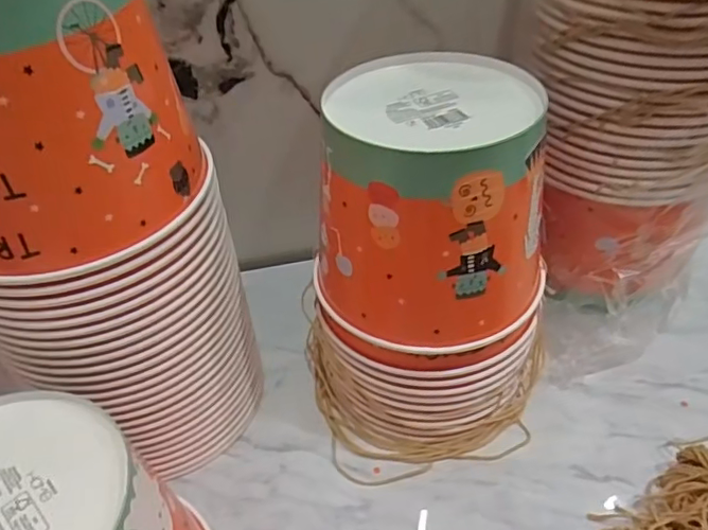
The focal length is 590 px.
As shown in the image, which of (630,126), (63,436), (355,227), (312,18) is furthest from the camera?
(312,18)

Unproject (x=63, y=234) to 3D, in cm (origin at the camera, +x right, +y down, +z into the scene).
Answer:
(-14.2, -1.5, 29.0)

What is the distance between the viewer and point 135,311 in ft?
1.15

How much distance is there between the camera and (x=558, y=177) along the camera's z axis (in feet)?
1.45

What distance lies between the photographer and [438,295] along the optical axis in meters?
0.35

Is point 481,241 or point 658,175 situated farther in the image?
point 658,175

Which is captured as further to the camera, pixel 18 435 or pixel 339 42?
pixel 339 42

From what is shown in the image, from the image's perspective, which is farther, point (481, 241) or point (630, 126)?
point (630, 126)

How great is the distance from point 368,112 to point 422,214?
78 mm

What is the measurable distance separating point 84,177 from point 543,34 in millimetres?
311

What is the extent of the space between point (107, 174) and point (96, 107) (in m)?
0.03

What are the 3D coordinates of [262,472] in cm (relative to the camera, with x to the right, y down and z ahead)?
(-6.6, 15.0, 43.0)

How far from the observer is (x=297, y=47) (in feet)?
1.55

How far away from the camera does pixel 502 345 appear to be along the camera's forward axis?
400 millimetres

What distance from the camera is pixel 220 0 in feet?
1.44

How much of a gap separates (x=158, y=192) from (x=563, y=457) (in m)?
0.33

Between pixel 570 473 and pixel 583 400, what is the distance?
0.07m

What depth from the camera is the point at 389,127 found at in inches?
13.43

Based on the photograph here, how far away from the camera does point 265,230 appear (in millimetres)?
553

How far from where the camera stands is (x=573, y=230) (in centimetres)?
47.0

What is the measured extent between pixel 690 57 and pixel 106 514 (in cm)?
40.1

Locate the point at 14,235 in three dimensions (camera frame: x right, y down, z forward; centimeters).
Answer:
(-16.4, -1.4, 28.6)

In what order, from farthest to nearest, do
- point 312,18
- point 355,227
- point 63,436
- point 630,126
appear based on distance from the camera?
point 312,18
point 630,126
point 355,227
point 63,436
